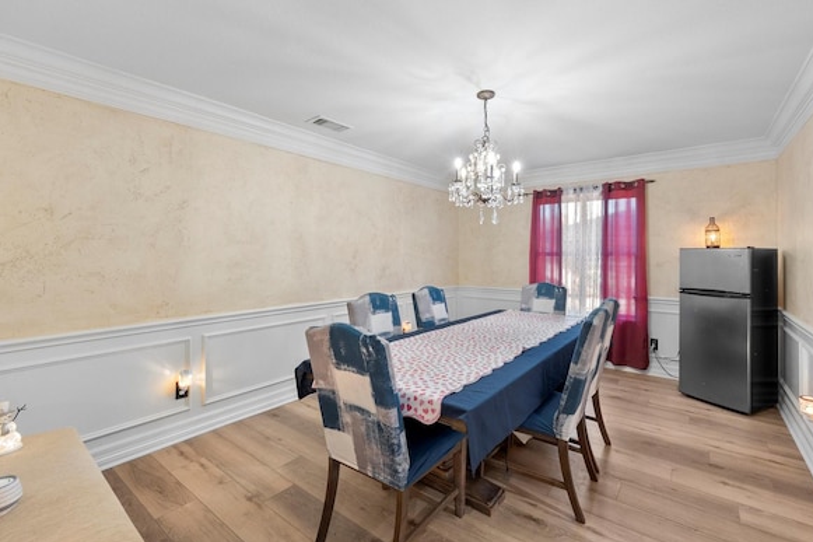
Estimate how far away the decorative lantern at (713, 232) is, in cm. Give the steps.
Opposite edges: (712, 216), (712, 248)
Physical size ≈ 32.5 cm
Size in the image = 248 − 216 = 32 px
Focal length ≈ 370 px
Distance from the camera = focal length × physical size / size in the image = 370 × 32.5 / 32 = 375.8 cm
